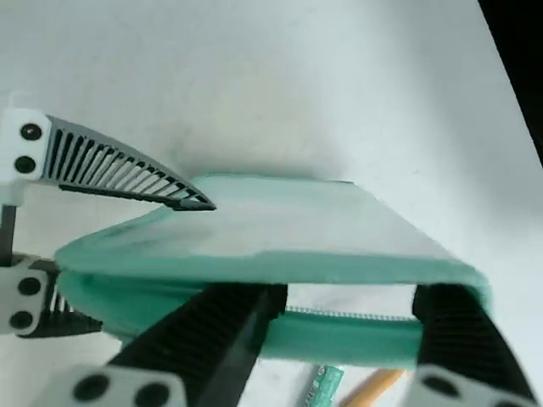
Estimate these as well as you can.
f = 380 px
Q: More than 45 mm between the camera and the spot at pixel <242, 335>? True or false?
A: true
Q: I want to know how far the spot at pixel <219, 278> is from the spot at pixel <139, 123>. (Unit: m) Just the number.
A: 0.181
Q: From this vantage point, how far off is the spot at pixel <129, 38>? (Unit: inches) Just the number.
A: 9.8
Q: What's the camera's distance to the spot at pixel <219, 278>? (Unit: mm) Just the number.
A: 111
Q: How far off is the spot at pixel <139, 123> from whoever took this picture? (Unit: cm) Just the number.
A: 25.6
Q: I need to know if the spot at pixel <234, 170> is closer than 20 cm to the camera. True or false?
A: false
